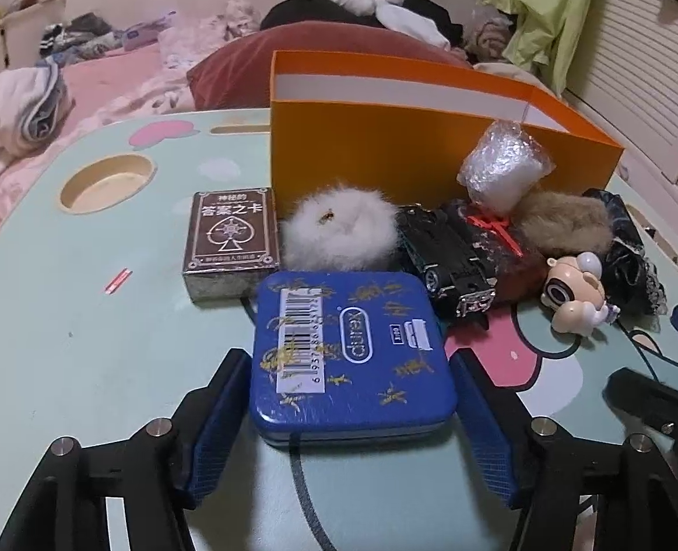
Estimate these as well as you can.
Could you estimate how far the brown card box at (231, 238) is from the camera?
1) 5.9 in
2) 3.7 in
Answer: 1)
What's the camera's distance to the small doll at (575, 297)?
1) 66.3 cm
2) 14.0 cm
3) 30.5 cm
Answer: 2)
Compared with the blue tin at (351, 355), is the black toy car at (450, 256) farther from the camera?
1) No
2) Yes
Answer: 2)
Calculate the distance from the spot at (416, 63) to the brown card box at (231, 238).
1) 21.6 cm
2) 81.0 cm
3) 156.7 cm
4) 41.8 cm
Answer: 1)
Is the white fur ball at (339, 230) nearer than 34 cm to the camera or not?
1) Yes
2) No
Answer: 1)
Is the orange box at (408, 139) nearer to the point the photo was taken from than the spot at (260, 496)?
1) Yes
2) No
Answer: 2)
